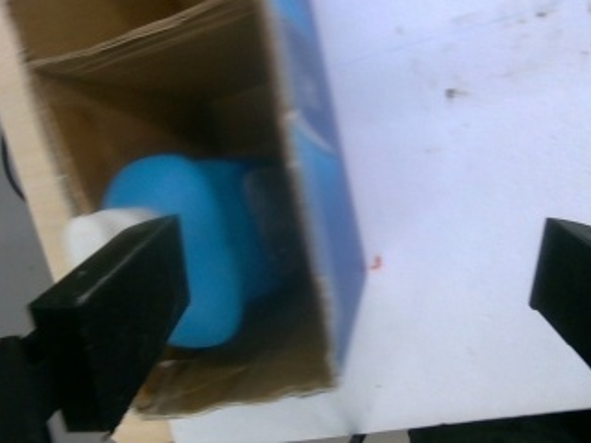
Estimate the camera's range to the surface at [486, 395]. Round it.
31 centimeters
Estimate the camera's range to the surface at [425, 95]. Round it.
28 centimeters
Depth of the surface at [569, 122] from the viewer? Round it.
27 centimeters
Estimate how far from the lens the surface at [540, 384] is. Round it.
30 centimeters
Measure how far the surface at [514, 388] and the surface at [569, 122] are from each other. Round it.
21 centimeters
